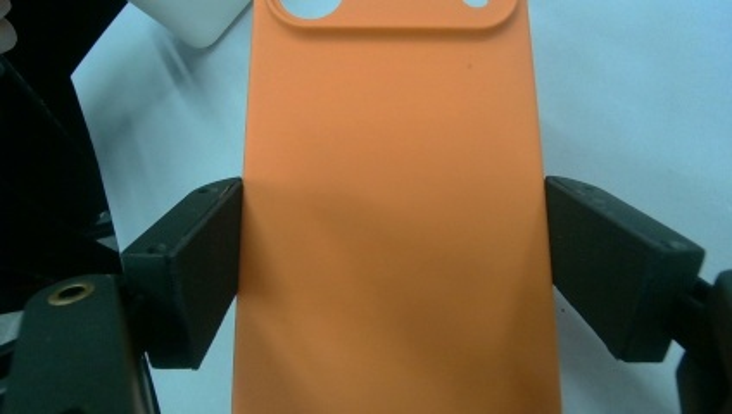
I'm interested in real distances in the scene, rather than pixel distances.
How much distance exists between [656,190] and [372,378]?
11.6cm

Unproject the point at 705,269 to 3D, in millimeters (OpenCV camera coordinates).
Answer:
(104, 19, 114)

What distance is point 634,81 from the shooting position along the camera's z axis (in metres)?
0.143

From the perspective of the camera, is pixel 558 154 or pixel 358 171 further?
pixel 558 154

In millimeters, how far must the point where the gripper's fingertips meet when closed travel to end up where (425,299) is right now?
30

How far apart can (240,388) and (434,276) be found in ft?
0.167

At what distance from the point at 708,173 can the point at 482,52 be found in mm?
91

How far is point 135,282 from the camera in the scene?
0.061 metres

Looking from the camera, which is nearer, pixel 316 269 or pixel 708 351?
pixel 708 351

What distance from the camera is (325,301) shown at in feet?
0.287

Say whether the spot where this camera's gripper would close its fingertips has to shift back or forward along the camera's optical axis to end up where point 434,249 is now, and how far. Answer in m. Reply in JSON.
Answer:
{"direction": "back", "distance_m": 0.023}

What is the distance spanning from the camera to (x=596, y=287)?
0.252 ft

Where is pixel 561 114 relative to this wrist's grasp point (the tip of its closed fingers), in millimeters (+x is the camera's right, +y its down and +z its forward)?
(71, -44, 40)

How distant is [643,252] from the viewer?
0.216 ft

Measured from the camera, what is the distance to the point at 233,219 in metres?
0.083

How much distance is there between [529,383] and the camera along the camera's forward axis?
85 millimetres

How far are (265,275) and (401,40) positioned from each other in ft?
0.220

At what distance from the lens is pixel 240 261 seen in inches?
3.47

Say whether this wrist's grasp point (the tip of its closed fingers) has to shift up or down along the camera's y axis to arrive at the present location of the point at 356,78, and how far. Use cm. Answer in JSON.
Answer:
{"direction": "up", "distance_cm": 3.9}

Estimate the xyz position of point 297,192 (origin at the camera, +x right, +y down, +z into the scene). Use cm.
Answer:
(-1.6, -0.3, 8.9)

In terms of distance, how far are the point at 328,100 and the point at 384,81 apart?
0.048ft

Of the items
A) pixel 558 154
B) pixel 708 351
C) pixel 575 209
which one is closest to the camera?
pixel 708 351

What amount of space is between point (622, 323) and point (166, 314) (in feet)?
0.273

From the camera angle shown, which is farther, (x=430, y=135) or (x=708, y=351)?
(x=430, y=135)

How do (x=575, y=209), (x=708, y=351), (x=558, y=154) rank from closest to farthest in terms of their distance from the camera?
(x=708, y=351), (x=575, y=209), (x=558, y=154)

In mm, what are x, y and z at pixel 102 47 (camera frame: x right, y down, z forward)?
(-306, -186, 434)

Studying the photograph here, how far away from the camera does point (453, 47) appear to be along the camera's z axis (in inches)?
3.73
